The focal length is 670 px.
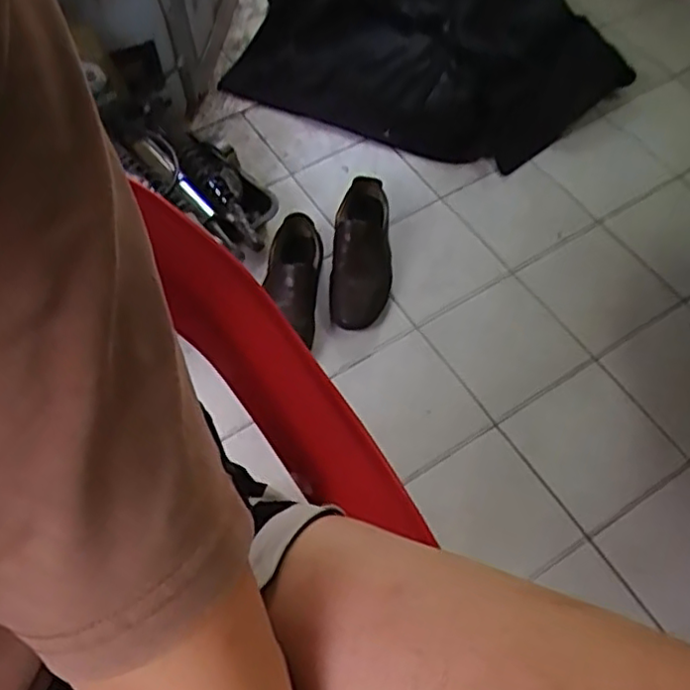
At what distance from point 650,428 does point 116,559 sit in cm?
96.1

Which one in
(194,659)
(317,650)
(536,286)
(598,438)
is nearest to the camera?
(194,659)

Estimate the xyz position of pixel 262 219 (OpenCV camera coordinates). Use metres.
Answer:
(-0.148, -0.224, 1.194)

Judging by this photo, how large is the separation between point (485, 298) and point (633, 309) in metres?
0.250

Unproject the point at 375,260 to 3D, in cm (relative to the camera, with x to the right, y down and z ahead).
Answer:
(5.1, -14.2, 111.9)

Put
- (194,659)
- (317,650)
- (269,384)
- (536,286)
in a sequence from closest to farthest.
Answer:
(194,659)
(317,650)
(269,384)
(536,286)

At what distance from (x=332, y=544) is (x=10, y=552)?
14.1 centimetres

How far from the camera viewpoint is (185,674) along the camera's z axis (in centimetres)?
21.2

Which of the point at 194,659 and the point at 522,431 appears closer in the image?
the point at 194,659

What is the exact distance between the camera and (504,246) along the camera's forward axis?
1176mm

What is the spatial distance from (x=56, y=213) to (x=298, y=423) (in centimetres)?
22.2

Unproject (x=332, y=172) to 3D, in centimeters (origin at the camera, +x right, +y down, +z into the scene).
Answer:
(-2.4, -33.1, 128.2)

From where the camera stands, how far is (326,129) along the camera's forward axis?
1325 millimetres

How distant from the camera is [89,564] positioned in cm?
19.5

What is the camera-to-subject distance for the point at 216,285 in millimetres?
408

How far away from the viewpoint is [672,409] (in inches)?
39.60

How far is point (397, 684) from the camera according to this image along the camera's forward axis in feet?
0.732

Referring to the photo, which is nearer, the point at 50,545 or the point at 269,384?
the point at 50,545

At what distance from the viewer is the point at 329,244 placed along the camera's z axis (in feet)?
3.886

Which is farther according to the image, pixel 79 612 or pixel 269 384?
pixel 269 384

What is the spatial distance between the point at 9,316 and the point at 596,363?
3.273 ft

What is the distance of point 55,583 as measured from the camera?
19.5 cm

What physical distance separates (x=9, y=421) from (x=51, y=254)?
0.158 ft
